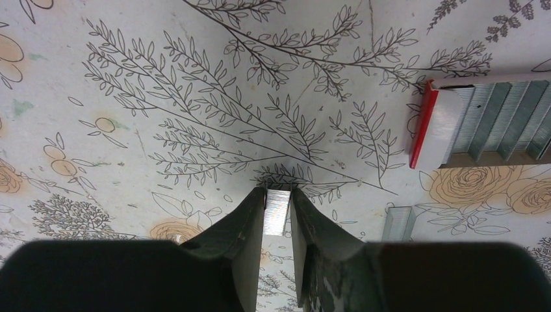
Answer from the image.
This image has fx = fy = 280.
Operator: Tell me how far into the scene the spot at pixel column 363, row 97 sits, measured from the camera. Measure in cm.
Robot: The depth is 11.5 centimeters.
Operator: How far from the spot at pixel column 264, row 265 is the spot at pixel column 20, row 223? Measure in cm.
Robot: It comes to 15.8 centimeters.
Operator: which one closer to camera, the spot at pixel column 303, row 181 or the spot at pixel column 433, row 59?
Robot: Should be the spot at pixel column 433, row 59.
